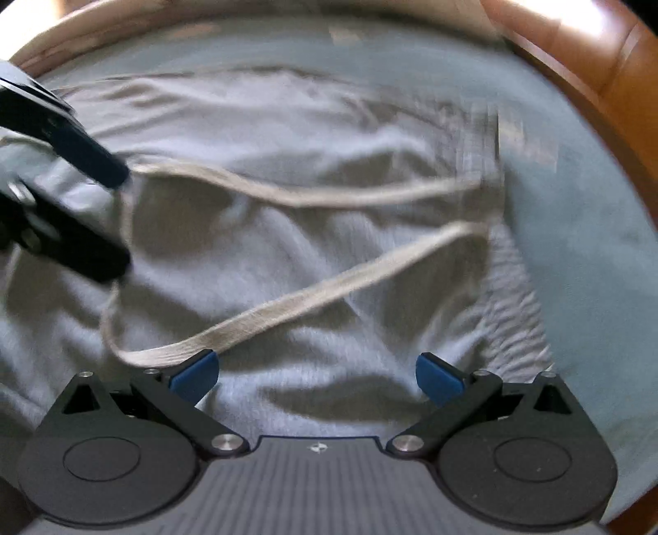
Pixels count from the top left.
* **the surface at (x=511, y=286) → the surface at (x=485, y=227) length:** 0.048 metres
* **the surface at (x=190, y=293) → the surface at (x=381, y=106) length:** 0.262 metres
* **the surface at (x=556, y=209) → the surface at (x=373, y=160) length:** 0.202 metres
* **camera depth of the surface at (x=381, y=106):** 0.280 metres
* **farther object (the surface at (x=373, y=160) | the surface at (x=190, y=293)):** the surface at (x=373, y=160)
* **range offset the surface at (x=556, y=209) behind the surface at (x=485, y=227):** 0.037 metres
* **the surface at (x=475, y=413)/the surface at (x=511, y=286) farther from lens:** the surface at (x=511, y=286)
